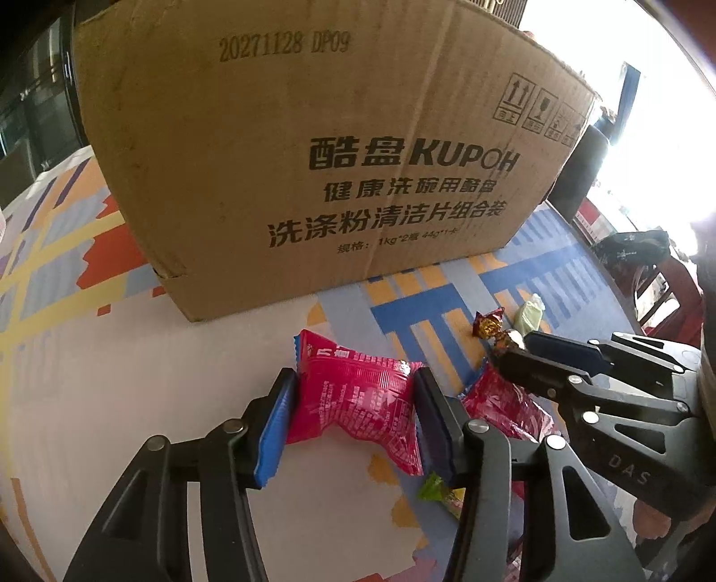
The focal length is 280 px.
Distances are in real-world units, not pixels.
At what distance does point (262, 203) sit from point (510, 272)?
0.610 ft

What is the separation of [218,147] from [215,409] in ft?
0.369

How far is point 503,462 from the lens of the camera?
0.183 ft

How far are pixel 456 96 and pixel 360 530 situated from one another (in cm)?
17.8

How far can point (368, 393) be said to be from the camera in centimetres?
10.0

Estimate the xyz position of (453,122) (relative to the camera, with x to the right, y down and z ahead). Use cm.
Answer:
(3.6, -6.6, 7.9)

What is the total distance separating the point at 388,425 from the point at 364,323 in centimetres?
6.4

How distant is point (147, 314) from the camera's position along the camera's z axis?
0.131m

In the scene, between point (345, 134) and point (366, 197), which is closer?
point (345, 134)

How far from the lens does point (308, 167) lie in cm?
8.0

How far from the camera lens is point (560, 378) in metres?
0.098

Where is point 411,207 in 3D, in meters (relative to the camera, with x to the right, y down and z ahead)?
(0.026, -0.043, 0.116)

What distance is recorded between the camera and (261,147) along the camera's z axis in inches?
2.64

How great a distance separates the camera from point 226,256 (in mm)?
100

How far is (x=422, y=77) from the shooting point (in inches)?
2.37

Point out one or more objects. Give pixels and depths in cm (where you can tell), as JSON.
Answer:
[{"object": "table", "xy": [67, 403]}, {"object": "pink snack packet", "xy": [358, 394], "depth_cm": 9.9}]

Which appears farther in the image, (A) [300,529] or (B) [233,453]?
(A) [300,529]

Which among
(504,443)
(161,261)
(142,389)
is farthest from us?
(142,389)
